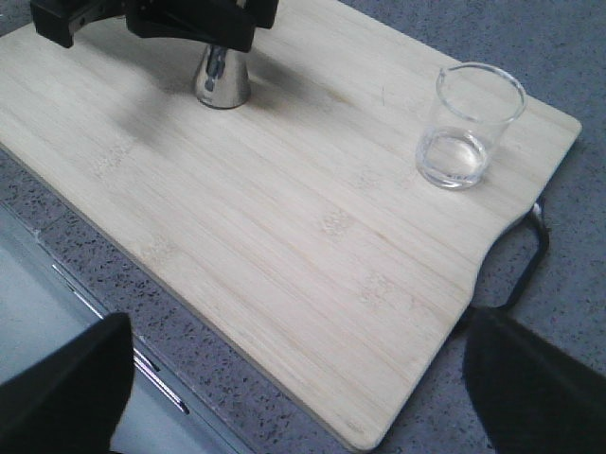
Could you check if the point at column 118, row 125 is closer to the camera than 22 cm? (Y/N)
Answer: N
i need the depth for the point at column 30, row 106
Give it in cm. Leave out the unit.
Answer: 31.0
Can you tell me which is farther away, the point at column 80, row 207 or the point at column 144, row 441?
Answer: point at column 80, row 207
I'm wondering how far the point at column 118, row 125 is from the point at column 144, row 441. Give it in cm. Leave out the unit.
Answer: 19.1
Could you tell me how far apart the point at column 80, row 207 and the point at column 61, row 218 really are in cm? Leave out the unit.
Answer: 2.3
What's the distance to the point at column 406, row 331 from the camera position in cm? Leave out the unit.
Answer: 23.7
